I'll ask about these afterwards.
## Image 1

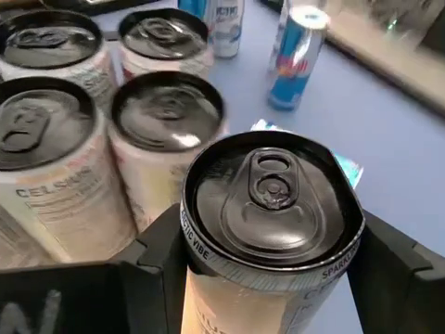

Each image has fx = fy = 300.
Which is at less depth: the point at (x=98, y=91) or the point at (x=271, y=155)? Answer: The point at (x=271, y=155).
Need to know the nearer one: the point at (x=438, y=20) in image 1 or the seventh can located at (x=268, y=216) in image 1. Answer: The seventh can located at (x=268, y=216) in image 1.
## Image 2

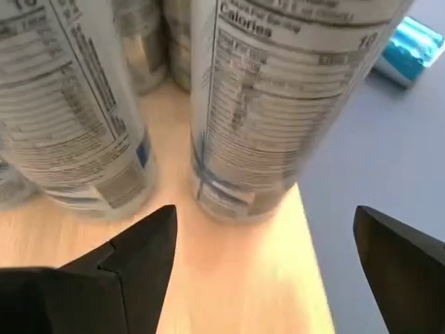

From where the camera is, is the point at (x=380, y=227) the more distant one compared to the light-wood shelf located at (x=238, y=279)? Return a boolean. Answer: False
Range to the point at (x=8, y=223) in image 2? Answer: 16.3 centimeters.
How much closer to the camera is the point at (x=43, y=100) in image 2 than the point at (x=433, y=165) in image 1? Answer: 31.9 centimeters.
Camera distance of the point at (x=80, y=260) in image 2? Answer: 6.7 centimeters.
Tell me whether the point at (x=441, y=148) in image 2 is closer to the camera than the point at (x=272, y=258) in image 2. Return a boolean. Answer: False
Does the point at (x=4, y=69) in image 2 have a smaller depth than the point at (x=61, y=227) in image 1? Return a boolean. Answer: True
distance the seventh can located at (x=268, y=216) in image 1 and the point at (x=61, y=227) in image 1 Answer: 11.2 centimeters.
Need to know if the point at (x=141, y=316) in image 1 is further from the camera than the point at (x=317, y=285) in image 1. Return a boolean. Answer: False
